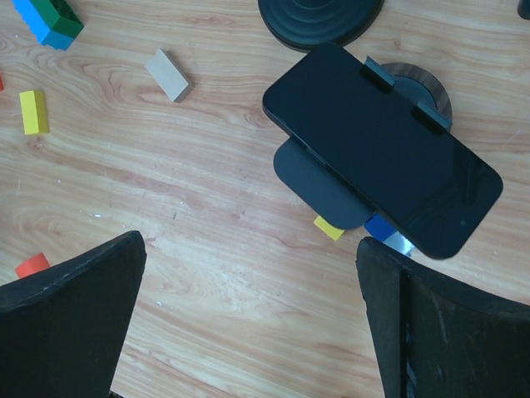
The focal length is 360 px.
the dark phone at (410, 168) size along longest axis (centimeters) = 14.5
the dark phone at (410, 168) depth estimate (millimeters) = 212
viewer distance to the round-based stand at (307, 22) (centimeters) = 30.2
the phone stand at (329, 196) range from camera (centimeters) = 20.9
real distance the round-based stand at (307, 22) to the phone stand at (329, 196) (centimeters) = 17.4
